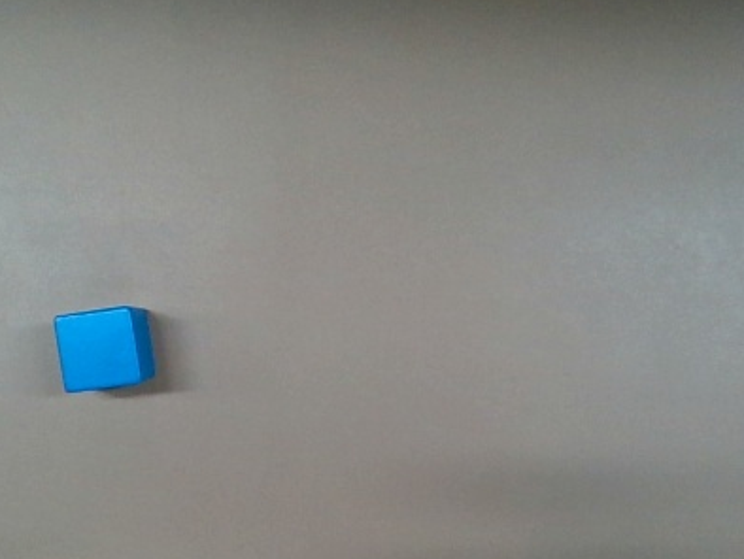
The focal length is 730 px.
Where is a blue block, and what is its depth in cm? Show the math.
Position in the image: (101, 346)
Edges: (59, 356), (153, 343)
Size in pixels = √((153 − 59)² + (356 − 343)²) = 95 px
Actual size ≈ 5.9 cm
Depth = focal length × actual size ÷ size in pixels = 730 × 5.9 ÷ 95 = 45.3 cm
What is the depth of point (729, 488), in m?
0.507
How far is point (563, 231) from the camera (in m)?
0.492
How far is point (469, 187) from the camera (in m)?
0.489
